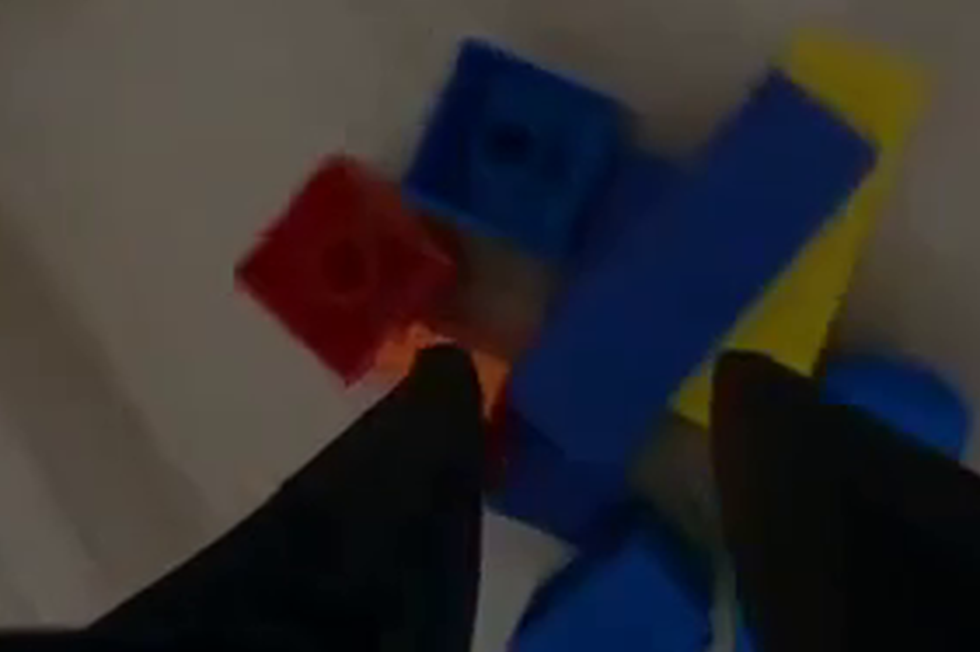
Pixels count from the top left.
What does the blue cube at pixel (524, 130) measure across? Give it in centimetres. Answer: 3
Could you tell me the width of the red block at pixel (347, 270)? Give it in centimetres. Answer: 3
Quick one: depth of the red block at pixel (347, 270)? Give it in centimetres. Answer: 22
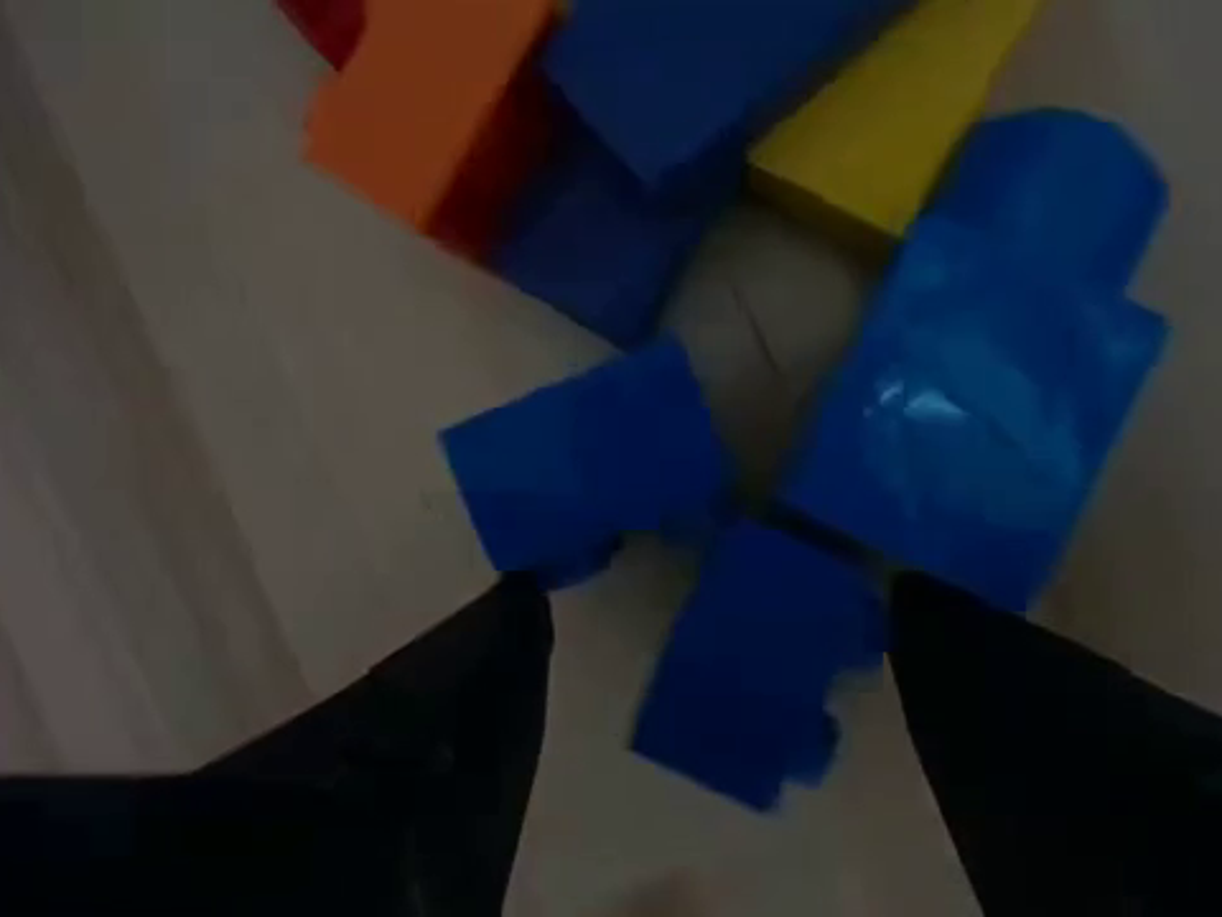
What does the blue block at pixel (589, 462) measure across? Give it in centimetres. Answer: 2
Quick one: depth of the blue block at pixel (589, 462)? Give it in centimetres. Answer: 10
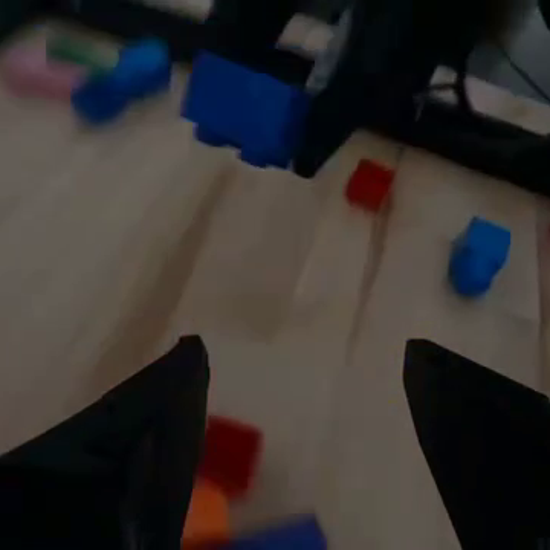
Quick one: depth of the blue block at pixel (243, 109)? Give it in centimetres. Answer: 14
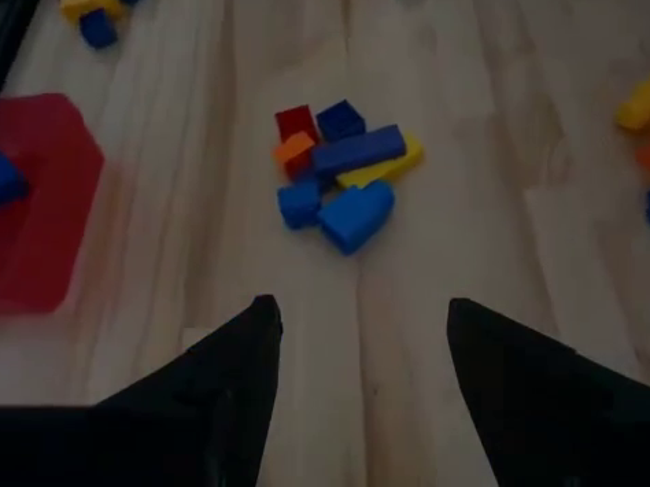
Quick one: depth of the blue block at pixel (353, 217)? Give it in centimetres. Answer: 34
